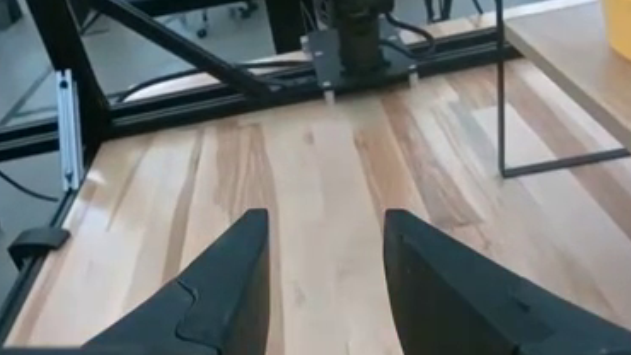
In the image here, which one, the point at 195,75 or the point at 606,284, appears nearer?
the point at 606,284

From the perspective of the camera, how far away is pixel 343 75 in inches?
27.57

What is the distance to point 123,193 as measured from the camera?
0.602 metres

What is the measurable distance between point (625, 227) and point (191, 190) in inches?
15.53

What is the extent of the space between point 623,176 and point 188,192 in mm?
407

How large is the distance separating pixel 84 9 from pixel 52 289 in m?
0.406

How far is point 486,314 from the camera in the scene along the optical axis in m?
0.068

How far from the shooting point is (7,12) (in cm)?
464.0

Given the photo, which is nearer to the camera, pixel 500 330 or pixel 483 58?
pixel 500 330

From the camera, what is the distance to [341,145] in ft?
1.994

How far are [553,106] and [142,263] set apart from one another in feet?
1.467

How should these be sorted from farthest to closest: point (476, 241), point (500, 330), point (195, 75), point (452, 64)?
point (195, 75) → point (452, 64) → point (476, 241) → point (500, 330)

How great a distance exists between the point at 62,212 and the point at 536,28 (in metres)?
0.499

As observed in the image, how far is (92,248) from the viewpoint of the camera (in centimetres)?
52.8

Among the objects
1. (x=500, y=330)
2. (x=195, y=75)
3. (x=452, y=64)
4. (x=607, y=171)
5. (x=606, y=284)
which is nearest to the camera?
(x=500, y=330)

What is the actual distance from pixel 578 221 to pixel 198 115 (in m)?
0.459

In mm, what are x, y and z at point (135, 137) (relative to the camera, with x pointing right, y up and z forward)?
(-239, 53, 716)

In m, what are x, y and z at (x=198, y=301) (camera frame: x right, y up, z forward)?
(-0.015, -0.015, 0.069)

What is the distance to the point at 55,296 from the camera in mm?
480

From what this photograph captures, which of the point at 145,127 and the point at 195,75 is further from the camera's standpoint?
the point at 195,75

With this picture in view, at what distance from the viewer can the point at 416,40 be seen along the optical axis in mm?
777

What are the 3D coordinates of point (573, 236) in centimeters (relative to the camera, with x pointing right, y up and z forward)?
(19.6, -4.4, 44.2)

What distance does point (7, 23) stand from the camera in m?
4.715
